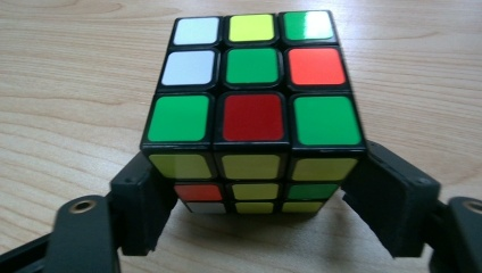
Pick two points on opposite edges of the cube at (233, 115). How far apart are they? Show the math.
Physical size ≈ 4.9 cm
Edges: (148, 119), (356, 110)
Size in the image = √((356 − 148)² + (119 − 110)²) = 208 px
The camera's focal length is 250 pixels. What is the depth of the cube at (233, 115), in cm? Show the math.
Distance from the camera = focal length × physical size / size in the image = 250 × 4.9 / 208 = 5.9 cm
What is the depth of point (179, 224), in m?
0.106
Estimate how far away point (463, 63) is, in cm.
14.8
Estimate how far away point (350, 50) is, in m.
0.159
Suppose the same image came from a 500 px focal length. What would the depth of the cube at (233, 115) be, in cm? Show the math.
Distance from the camera = focal length × physical size / size in the image = 500 × 4.9 / 208 = 11.8 cm
